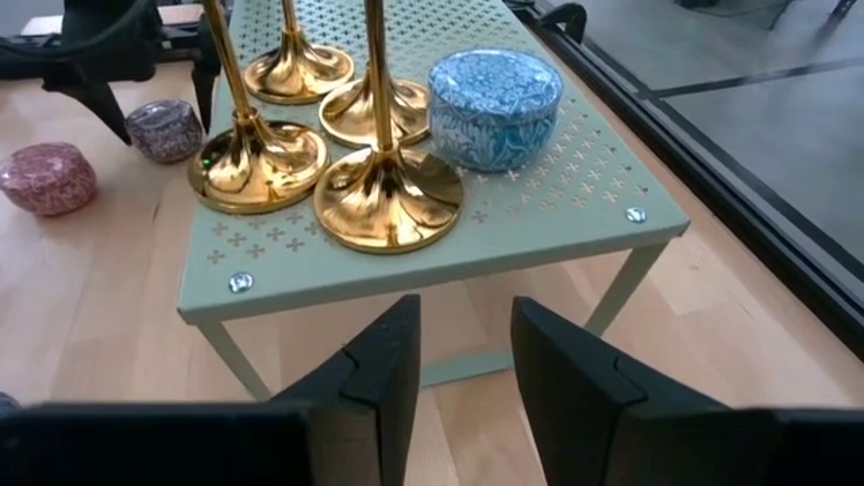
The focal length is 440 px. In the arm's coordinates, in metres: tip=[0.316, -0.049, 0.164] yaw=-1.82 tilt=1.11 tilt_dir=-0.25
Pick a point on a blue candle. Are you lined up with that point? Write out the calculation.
Blue candle: at (494, 104)
Where the gripper would land if lowered vertically: below the picture
Gap right in the picture: about 0.017 m
Gap up in the picture: about 0.109 m
Picture right, in the arm's axes = (cos(yaw), sin(yaw)) = (cos(-1.82), sin(-1.82)) = (-0.247, -0.969)
Picture up, in the arm's axes = (-sin(yaw), cos(yaw)) = (0.969, -0.247)
Move = gap right * picture right + gap up * picture up = 0.017 * (-0.247, -0.969) + 0.109 * (0.969, -0.247) = (0.101, -0.043) m
Target = tip + move = (0.316, -0.049) + (0.101, -0.043) = (0.417, -0.092) m
Distance to move = sqrt(0.101^2 + (-0.043)^2) = 0.110 m
Lined up (within 0.02 m)? 0.110 >= 0.02, so no
